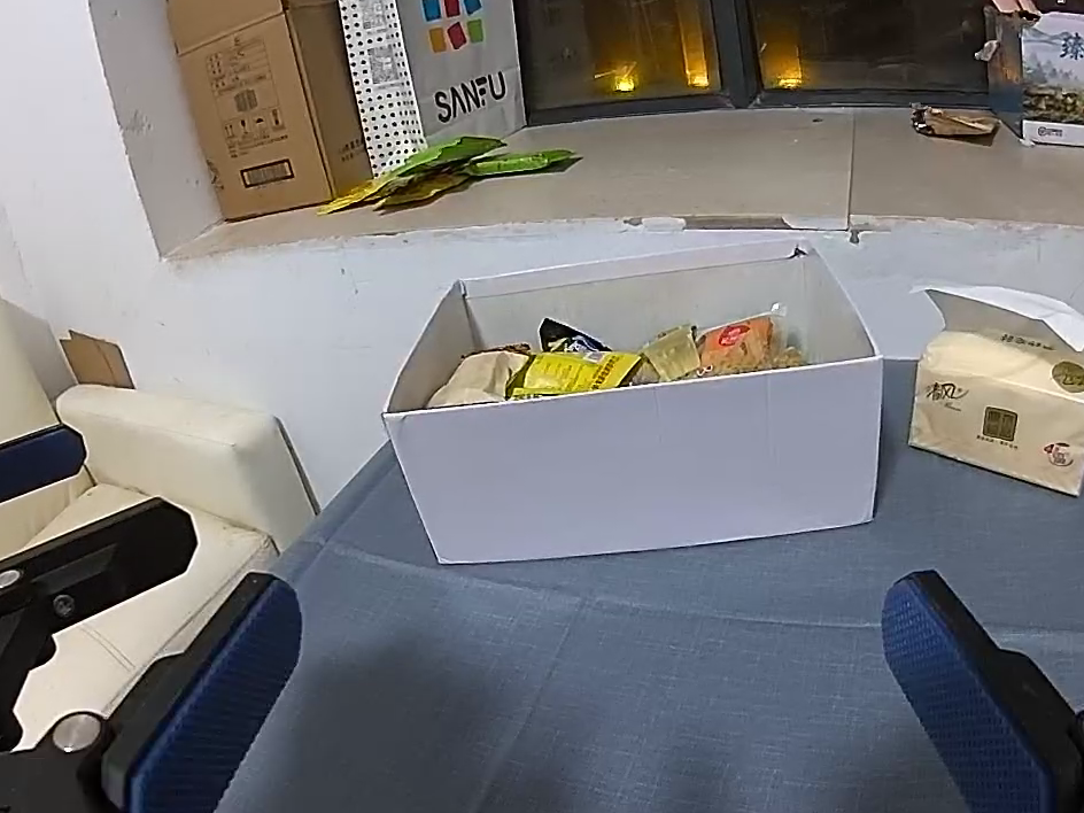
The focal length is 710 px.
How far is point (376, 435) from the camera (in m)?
0.873
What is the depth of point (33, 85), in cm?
80.1
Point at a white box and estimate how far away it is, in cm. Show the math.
Location: (759, 451)
Opposite edges: (389, 435), (882, 374)
Apparent span = √((882 - 389)² + (435 - 374)²) = 497 px
Actual span ≈ 27.7 cm
Distance from the camera = focal length × actual span / apparent span = 710 × 27.7 / 497 = 39.6 cm
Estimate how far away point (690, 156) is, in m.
0.768
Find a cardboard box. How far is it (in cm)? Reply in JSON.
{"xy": [255, 25], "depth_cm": 77.5}
